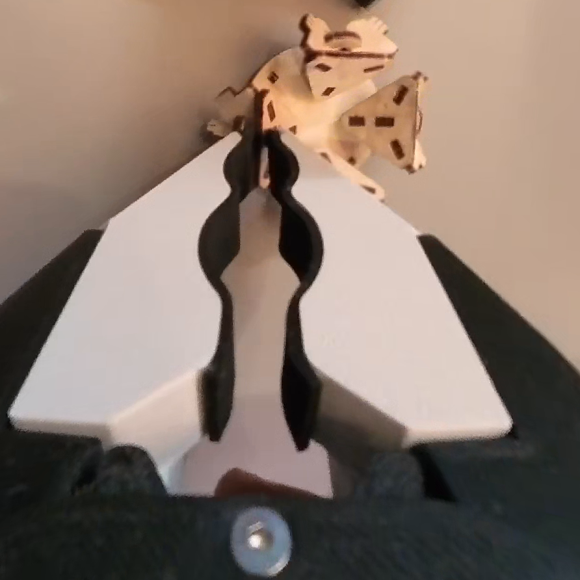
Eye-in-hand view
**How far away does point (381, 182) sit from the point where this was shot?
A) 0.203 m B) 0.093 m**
A

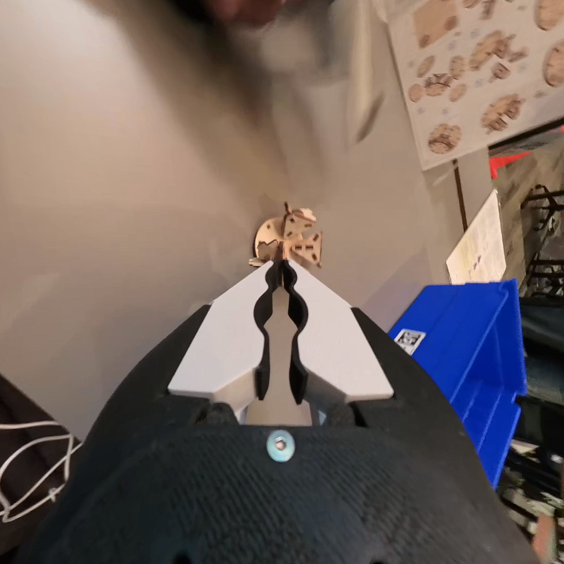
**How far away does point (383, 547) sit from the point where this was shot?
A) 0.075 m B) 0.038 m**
B

